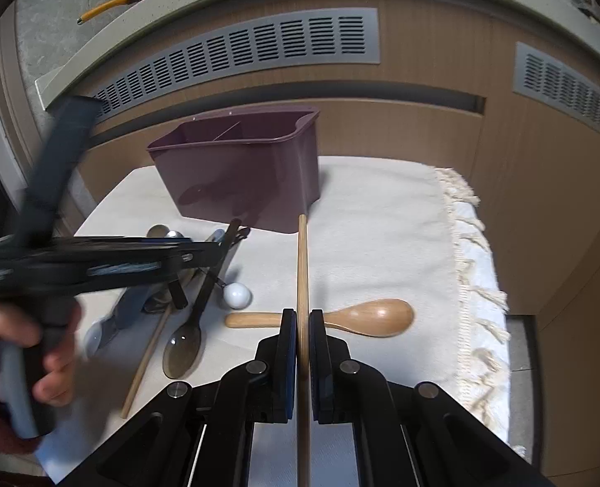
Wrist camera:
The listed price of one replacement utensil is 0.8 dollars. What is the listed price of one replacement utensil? The listed price of one replacement utensil is 0.8 dollars.
Report the depth value at the cream cloth at [387, 227]. Report lengths in centimetres. Return JSON. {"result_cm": 24.7}
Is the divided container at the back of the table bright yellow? No, it is dark purple.
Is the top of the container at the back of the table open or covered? The top of the container is open.
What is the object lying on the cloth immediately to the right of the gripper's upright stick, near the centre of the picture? A wooden spoon.
